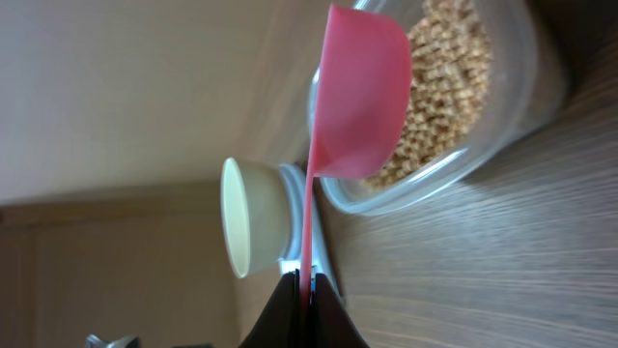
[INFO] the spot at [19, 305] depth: 0.912 m
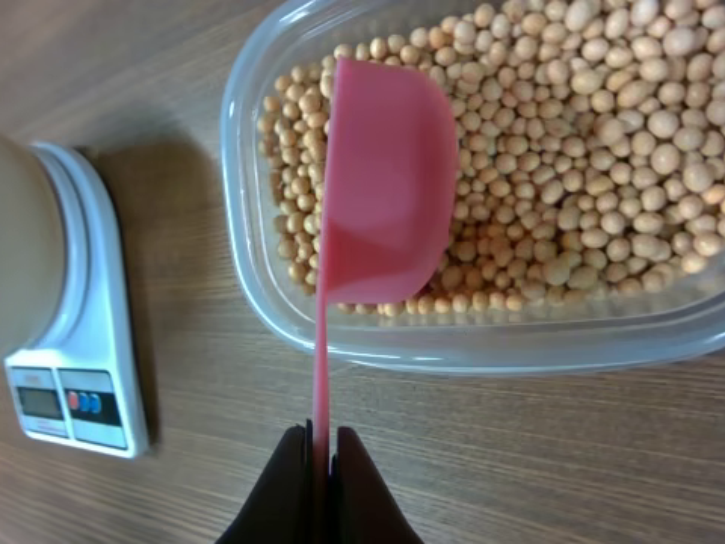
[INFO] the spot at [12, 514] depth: 0.426 m
